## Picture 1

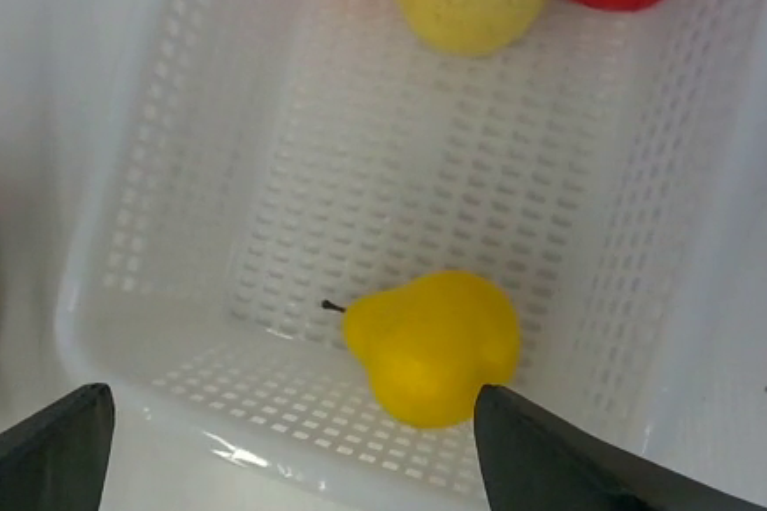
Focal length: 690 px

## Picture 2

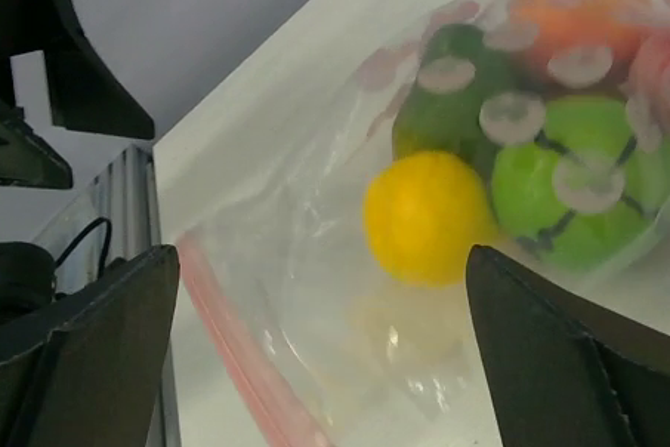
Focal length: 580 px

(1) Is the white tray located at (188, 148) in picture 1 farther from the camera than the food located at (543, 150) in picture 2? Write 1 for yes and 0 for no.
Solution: 1
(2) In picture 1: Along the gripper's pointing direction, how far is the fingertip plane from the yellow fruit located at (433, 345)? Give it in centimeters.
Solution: 10.8
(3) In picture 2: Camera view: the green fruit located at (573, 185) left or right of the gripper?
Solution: right
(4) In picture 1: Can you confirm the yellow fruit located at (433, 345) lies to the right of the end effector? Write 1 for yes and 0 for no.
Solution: 1
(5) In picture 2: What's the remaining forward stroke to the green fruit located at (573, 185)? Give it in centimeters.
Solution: 7.9
